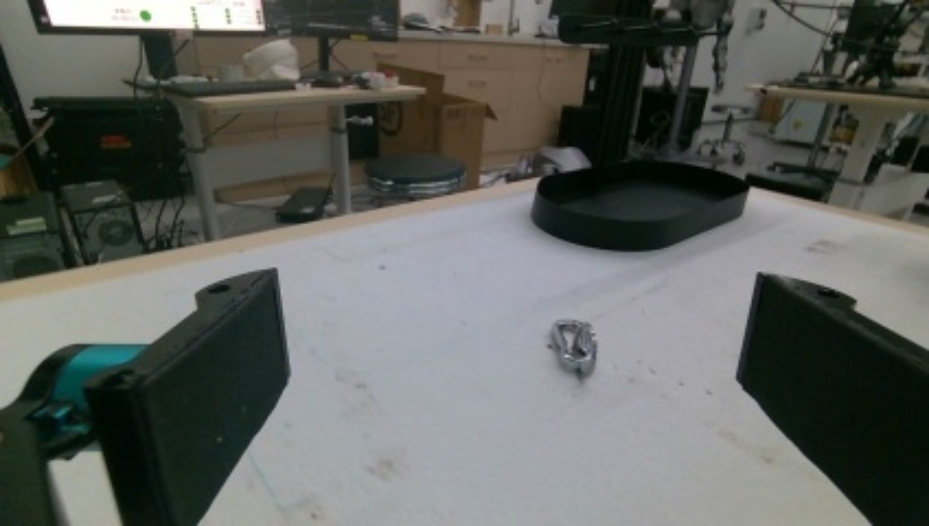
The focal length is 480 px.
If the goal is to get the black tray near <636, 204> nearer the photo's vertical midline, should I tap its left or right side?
right
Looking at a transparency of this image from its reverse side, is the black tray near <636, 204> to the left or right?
left
